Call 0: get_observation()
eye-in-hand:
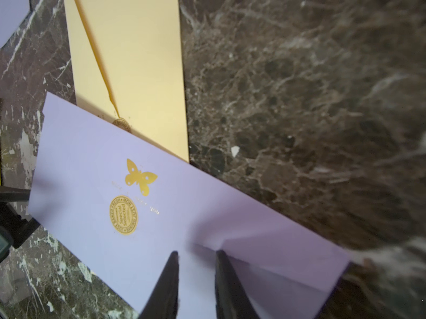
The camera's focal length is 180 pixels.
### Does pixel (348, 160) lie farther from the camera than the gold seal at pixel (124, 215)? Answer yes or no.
no

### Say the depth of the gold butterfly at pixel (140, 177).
11.3 centimeters

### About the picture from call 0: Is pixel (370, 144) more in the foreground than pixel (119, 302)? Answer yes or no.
yes

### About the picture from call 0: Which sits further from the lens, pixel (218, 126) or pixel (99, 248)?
pixel (99, 248)

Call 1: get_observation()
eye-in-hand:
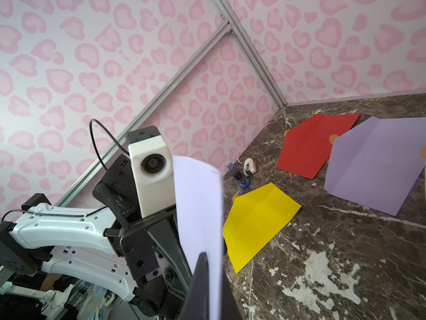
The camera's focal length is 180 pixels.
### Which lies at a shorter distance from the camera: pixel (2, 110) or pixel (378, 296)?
pixel (378, 296)

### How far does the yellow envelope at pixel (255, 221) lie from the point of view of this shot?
49.9 centimeters

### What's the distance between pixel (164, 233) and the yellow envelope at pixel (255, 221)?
39.1 centimeters

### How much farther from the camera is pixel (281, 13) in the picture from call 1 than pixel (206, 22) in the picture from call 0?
46.4 centimeters

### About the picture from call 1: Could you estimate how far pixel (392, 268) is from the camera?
27.3 centimeters

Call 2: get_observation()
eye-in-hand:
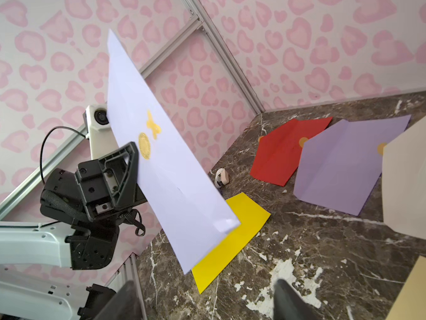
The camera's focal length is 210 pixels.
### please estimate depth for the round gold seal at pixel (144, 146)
20.4 centimeters

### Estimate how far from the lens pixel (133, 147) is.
21.7 centimeters

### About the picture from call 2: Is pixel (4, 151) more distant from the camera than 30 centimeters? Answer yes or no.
yes

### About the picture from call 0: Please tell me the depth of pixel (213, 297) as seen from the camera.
9.9 centimeters

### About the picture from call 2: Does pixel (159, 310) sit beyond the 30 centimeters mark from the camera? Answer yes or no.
yes

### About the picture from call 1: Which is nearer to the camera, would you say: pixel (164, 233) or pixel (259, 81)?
pixel (164, 233)

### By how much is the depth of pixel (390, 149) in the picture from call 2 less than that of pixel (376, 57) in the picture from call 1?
11.7 centimeters

